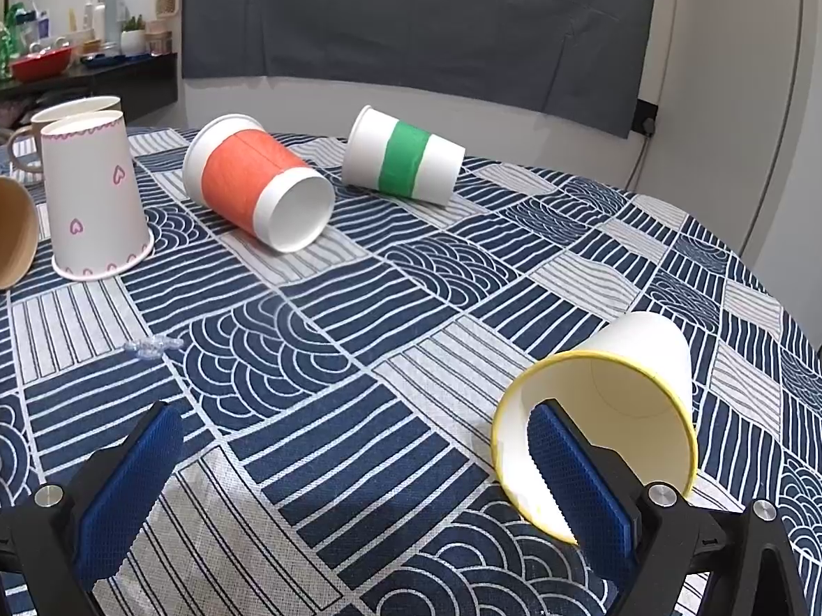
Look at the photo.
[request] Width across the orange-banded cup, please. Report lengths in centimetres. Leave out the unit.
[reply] 5.8
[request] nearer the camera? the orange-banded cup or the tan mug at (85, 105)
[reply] orange-banded cup
